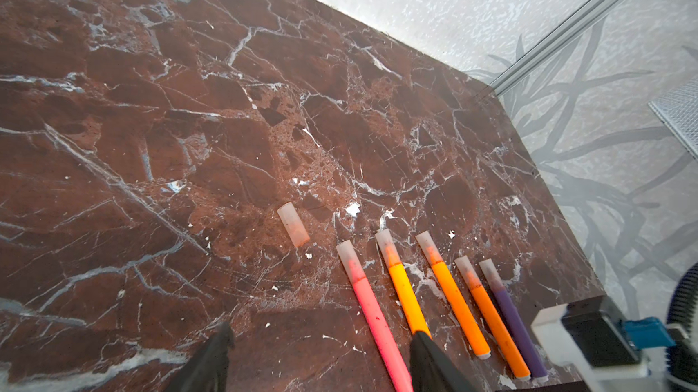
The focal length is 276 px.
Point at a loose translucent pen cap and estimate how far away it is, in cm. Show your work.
Pixel: (293, 230)
Opposite edges: (283, 205), (303, 244)
Size in the image = √((303 − 283)² + (244 − 205)²) = 44 px
True size ≈ 3.7 cm
Distance = focal length × true size ÷ size in the image = 276 × 3.7 ÷ 44 = 23.2 cm
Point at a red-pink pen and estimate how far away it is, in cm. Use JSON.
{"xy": [378, 329], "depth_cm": 24.0}
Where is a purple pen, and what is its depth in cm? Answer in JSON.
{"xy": [516, 319], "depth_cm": 33.4}
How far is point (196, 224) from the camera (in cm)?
21.5
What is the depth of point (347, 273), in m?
0.257
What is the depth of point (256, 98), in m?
0.304
